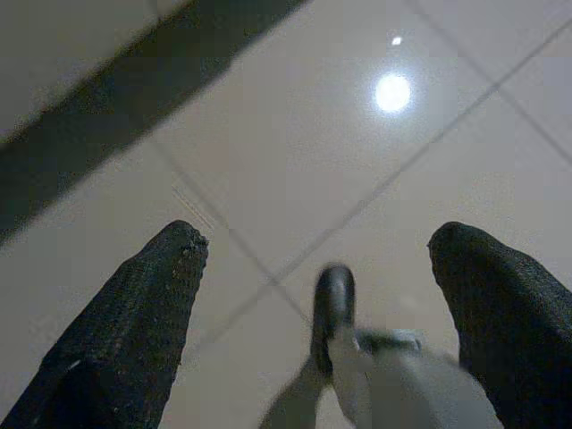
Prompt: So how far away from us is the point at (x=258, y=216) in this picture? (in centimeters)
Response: 63.1

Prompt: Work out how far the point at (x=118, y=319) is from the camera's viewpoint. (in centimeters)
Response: 6.4

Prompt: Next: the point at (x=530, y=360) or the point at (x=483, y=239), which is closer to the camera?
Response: point at (x=530, y=360)

